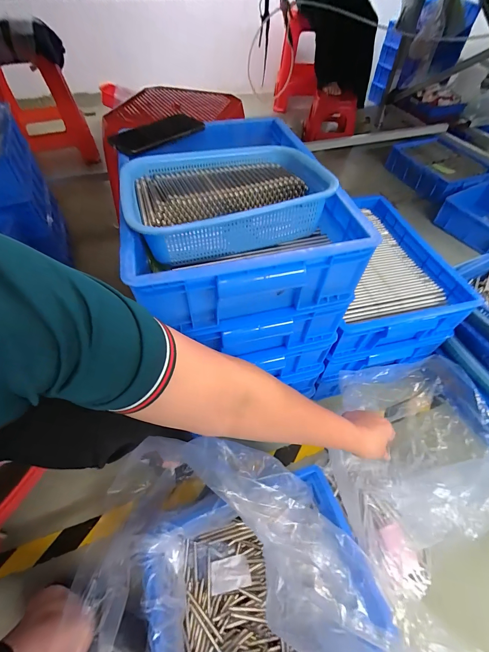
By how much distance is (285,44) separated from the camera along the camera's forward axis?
1.383 meters

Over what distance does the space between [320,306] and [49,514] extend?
2.164 feet

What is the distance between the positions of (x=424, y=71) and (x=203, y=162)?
7.199 feet

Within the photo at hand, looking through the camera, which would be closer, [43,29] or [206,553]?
[206,553]

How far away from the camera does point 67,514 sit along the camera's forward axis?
0.594 meters

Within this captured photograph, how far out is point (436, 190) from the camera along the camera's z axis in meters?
1.313

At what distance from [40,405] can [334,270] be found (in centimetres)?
37.4

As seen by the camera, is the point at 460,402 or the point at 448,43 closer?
the point at 460,402

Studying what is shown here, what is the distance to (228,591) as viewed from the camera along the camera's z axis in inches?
20.79

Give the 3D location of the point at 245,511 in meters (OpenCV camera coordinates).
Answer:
(0.001, 0.227, 0.363)

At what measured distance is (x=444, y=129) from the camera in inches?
59.87

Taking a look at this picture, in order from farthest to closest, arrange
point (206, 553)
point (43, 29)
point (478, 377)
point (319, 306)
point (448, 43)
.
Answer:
point (448, 43), point (43, 29), point (478, 377), point (206, 553), point (319, 306)

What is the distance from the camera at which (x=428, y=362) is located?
2.330ft

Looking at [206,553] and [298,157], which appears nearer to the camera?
[298,157]

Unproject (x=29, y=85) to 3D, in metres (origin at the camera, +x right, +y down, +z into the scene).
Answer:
(-0.923, -1.032, 1.273)

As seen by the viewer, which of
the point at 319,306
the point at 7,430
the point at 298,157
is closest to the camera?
the point at 7,430

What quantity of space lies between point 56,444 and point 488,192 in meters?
1.683

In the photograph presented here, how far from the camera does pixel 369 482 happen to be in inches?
24.48

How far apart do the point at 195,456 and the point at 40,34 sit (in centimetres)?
146.6

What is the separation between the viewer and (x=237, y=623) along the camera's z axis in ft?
1.631

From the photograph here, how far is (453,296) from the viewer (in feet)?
2.030

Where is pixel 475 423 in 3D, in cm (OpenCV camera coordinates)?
(53.7, 22.7, 68.9)

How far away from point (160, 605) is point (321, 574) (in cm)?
27.7
